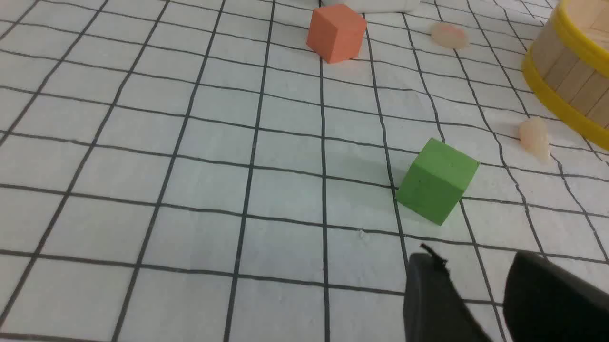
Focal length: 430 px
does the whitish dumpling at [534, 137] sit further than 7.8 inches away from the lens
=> yes
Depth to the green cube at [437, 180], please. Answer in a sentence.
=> From where the picture was taken, the green cube at [437, 180] is about 10.1 inches away.
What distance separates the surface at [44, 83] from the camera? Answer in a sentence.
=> The range from the camera to the surface at [44, 83] is 11.5 inches.
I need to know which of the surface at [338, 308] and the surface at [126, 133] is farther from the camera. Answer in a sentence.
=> Of the surface at [338, 308] and the surface at [126, 133], the one with the larger depth is the surface at [126, 133].
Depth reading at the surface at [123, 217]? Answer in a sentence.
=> In camera coordinates, the surface at [123, 217] has a depth of 9.1 inches.
